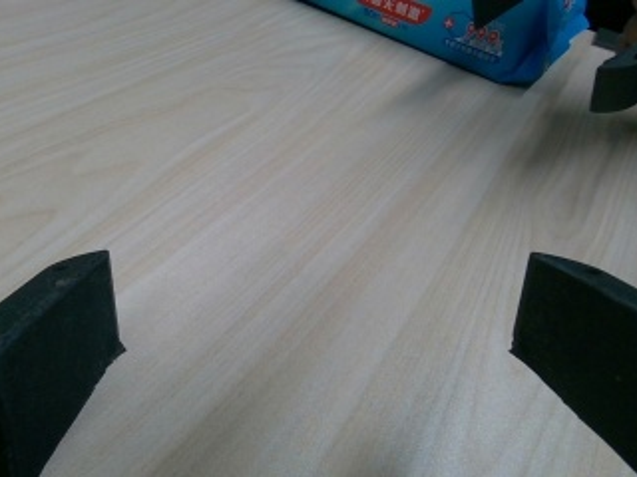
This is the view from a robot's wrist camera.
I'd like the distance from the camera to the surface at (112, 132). Approximately 19 cm.
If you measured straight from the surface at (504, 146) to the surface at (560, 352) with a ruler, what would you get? Approximately 18 cm.
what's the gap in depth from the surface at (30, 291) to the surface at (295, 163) Approximately 14 cm.
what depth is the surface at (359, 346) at Approximately 14 cm.
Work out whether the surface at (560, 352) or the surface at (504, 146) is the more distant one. The surface at (504, 146).
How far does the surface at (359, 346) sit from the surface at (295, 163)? Approximately 10 cm.
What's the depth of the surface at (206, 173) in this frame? Approximately 19 cm.
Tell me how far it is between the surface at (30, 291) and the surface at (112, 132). Approximately 15 cm.
